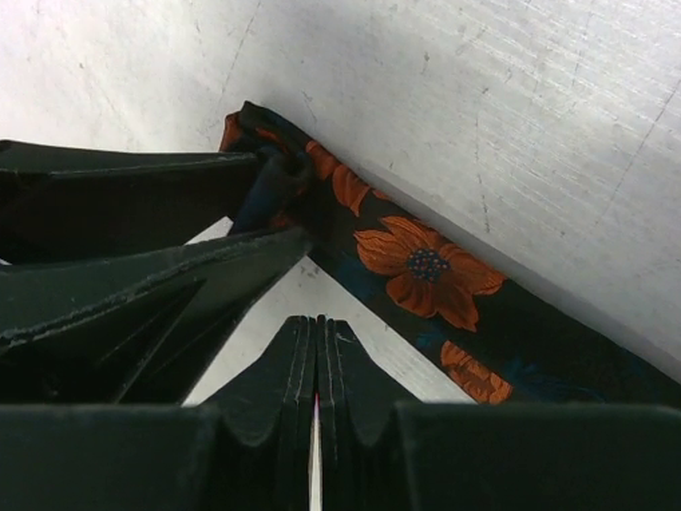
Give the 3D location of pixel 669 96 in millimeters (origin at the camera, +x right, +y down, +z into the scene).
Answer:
(65, -31, 105)

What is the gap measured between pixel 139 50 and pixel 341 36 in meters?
0.12

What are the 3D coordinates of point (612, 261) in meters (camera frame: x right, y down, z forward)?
(0.063, 0.001, 0.125)

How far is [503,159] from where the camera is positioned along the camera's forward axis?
133 mm

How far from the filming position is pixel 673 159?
0.11 metres

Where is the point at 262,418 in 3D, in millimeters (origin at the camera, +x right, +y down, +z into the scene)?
(-11, 23, 74)

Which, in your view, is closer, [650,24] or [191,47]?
[650,24]

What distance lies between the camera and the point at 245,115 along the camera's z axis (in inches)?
7.17

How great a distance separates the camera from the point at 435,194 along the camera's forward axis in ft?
0.50

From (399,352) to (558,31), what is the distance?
114mm

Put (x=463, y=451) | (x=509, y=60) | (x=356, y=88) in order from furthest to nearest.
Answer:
1. (x=356, y=88)
2. (x=509, y=60)
3. (x=463, y=451)

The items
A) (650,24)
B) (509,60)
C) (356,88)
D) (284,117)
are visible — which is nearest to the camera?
(650,24)

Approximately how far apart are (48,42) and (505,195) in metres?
0.27

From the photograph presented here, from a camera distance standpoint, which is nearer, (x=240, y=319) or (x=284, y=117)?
(x=240, y=319)

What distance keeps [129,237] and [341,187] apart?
2.81 inches

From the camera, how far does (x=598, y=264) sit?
0.13 meters

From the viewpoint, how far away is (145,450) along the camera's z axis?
0.03 metres

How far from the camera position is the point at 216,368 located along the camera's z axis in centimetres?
29.5

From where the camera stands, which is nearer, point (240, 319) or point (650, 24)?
point (650, 24)

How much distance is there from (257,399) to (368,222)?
8.8 centimetres

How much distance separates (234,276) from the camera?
14.5 centimetres

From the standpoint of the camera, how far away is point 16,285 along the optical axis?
10.8 cm
